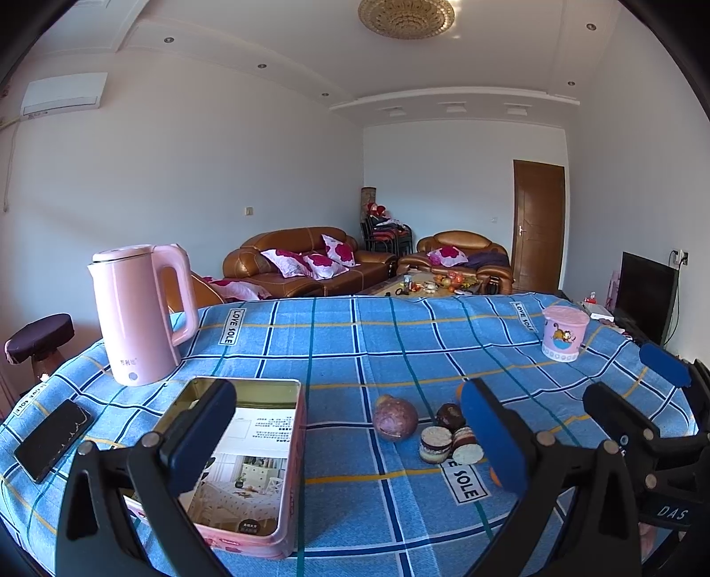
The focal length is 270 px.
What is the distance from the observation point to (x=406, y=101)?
3056mm

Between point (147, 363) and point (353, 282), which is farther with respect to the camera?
point (353, 282)

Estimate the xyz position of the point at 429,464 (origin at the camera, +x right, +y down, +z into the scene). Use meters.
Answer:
(0.083, 0.163, 0.231)

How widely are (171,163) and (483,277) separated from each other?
349.6 cm

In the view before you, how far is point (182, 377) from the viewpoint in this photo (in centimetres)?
36.8

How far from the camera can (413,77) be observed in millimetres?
2441

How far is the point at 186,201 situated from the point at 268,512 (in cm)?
254.8

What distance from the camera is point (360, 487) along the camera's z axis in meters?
0.209

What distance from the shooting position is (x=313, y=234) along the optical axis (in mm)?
3241

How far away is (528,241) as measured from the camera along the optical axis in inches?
136.50

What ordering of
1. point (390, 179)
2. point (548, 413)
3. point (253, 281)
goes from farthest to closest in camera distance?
point (390, 179) → point (253, 281) → point (548, 413)

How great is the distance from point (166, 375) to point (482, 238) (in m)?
4.033

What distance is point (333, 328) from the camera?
49.5cm

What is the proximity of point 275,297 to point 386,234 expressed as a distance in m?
2.494

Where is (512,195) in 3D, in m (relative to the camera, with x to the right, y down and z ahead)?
(2.558, -1.679, 3.392)

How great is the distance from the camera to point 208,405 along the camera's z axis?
84mm

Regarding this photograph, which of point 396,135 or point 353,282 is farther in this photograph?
point 396,135

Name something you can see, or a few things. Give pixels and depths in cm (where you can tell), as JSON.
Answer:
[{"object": "black phone", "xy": [53, 439]}, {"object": "open pink tin box", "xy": [249, 462], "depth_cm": 23.1}, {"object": "pink kettle", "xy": [141, 314], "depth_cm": 32.9}, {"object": "pink lidded cup", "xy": [564, 326], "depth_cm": 36.9}, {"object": "passion fruit", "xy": [395, 417], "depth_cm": 25.4}]
